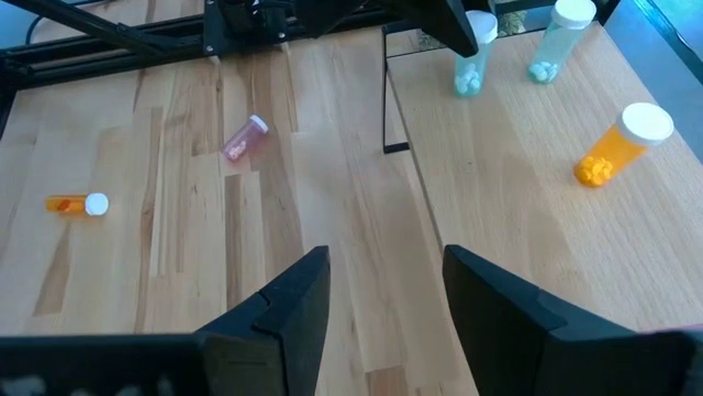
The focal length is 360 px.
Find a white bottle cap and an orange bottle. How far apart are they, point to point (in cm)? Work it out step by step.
White bottle cap: at (575, 20), depth: about 23.8 cm
Orange bottle: at (643, 127), depth: about 19.7 cm
Offset across the image: about 8.1 cm
Depth offset = 23.8 - 19.7 = 4.1 cm
Straight-line distance = sqrt(offset across the image^2 + depth offset^2) = sqrt(8.1^2 + 4.1^2) = 9.1 cm
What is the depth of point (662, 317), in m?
0.21
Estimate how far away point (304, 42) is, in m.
0.54
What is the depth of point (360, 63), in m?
0.51
